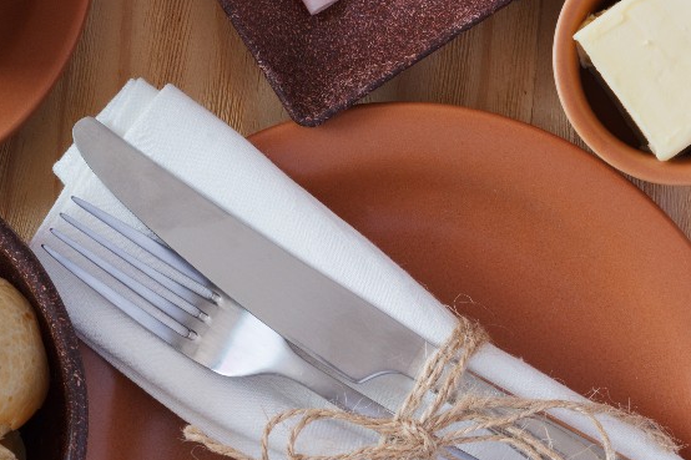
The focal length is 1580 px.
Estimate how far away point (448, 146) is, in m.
0.49
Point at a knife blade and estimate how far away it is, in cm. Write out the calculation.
Pixel: (253, 264)
Edge pixels: (74, 137), (413, 374)
Size in pixels = √((413 − 74)² + (374 − 137)²) = 414 px
Real size ≈ 12.4 cm
Depth = focal length × real size / size in pixels = 1580 × 12.4 / 414 = 47.3 cm
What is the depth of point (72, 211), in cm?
48.6
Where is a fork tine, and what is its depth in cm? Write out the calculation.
Pixel: (127, 281)
Edge pixels: (50, 230), (190, 328)
Size in pixels = √((190 − 50)² + (328 − 230)²) = 171 px
Real size ≈ 5.1 cm
Depth = focal length × real size / size in pixels = 1580 × 5.1 / 171 = 47.1 cm
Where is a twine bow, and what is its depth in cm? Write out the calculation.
Pixel: (434, 441)
Edge pixels: (187, 438), (662, 430)
Size in pixels = √((662 − 187)² + (438 − 430)²) = 475 px
Real size ≈ 13.7 cm
Depth = focal length × real size / size in pixels = 1580 × 13.7 / 475 = 45.6 cm
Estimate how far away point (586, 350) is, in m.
0.49
